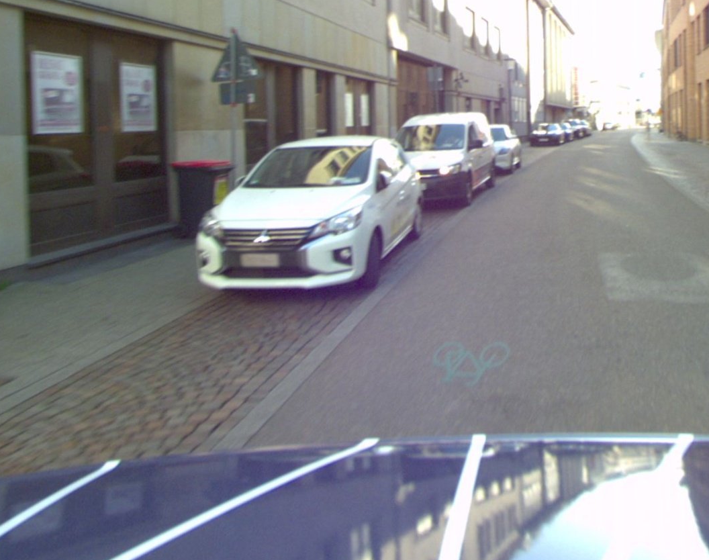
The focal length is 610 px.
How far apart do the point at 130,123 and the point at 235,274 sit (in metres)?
3.73

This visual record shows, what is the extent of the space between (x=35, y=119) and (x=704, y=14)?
31.5 m

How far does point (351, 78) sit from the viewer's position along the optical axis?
585 inches

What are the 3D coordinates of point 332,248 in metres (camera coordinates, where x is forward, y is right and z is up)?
(5.92, -0.16, 0.31)

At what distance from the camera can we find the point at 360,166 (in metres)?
7.49

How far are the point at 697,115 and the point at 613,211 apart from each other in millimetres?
28204

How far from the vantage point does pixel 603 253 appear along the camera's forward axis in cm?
741

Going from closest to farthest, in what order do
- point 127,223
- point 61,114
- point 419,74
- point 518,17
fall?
point 61,114 → point 127,223 → point 419,74 → point 518,17

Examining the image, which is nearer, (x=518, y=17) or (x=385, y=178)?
(x=385, y=178)

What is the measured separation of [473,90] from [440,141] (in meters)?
16.7

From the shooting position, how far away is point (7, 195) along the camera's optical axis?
264 inches

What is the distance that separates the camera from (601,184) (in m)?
14.7

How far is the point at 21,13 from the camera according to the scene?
642 centimetres

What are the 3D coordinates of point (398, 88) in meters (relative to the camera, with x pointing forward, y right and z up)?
(18.59, 1.37, 5.93)

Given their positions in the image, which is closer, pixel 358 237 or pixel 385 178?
pixel 358 237

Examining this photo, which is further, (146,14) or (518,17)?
(518,17)

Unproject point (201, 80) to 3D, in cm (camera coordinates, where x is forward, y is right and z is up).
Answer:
(929, -223, 297)

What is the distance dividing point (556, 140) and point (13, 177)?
33087 millimetres

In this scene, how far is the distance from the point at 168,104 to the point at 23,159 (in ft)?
7.46

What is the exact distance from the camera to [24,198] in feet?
23.4

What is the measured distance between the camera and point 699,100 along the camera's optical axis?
3005 cm

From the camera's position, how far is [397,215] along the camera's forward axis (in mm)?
7275

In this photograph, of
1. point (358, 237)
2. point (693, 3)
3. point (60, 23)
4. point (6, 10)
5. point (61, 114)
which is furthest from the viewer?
point (693, 3)
